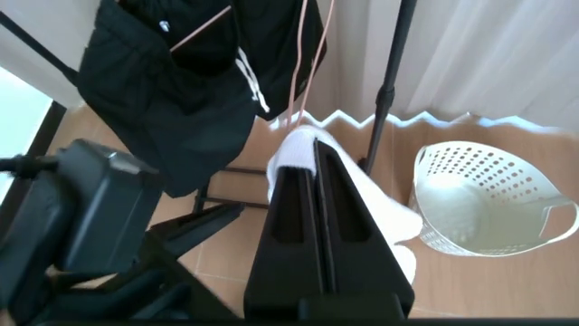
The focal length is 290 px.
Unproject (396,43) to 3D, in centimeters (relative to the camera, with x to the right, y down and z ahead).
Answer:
(17.5, -18.8, 46.3)

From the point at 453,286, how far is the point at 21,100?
2.230m

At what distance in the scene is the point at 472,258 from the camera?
1.178 meters

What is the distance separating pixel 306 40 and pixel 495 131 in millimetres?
1189

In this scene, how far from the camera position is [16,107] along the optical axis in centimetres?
151.8

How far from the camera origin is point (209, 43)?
0.537 metres

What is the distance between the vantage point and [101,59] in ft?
1.441

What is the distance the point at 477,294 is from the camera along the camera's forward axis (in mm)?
1127

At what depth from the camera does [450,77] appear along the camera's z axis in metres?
1.138

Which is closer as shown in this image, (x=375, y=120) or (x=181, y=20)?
(x=181, y=20)

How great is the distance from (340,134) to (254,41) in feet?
3.152

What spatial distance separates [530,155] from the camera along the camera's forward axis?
1.311m

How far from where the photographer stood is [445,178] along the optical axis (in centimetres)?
126.5

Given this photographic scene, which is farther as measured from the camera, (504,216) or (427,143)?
(427,143)

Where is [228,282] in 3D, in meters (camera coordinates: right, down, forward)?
(-0.248, 0.521, 1.283)

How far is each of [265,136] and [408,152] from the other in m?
0.705

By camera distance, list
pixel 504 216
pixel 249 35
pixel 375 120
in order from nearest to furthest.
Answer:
pixel 249 35 < pixel 375 120 < pixel 504 216

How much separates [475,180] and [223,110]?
110.5cm

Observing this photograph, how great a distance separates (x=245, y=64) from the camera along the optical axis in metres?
0.565

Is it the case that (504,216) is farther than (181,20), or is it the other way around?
(504,216)

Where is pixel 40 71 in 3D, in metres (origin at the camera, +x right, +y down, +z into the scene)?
(-1.222, -0.455, 1.464)

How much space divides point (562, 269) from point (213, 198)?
1.455 metres

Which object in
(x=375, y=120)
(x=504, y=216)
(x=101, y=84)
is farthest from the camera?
(x=504, y=216)
